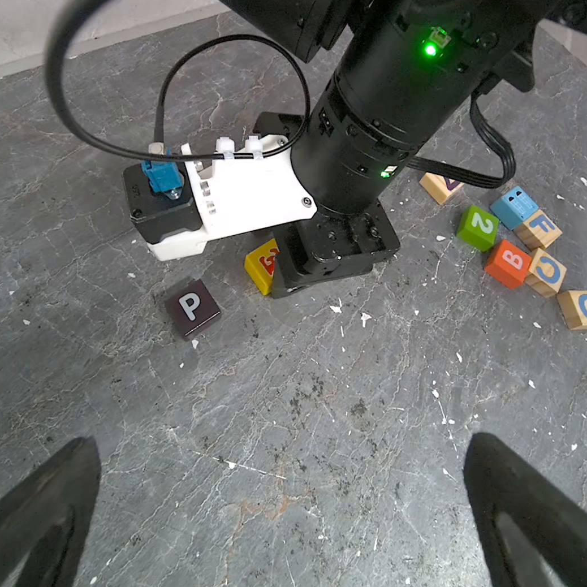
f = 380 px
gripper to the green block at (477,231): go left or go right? right
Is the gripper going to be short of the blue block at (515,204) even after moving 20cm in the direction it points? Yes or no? yes
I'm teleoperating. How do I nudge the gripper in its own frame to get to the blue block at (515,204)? right: 222mm, down: 42mm, forward: 277mm
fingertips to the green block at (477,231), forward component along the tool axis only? 251mm
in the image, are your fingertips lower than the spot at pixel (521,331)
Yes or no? yes
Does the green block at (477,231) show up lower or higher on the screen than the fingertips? higher
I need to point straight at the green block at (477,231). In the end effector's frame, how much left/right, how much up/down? right: 177mm, down: 55mm
